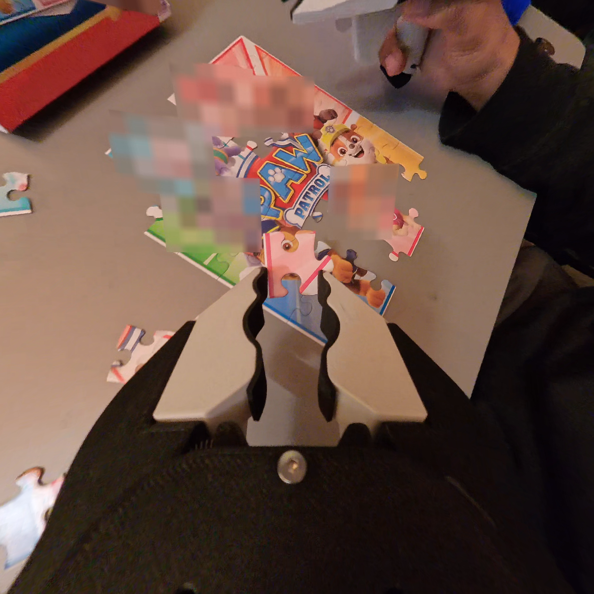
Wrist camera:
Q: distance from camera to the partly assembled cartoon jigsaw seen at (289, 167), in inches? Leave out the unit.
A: 9.1
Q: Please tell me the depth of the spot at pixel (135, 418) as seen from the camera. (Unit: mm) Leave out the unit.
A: 62
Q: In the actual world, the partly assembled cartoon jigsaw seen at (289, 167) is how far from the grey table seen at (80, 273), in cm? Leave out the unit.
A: 18.8
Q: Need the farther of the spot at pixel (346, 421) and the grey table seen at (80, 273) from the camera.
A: grey table seen at (80, 273)
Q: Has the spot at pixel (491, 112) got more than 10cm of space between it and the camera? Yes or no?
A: Yes.
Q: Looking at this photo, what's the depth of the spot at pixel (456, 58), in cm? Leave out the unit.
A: 21.1
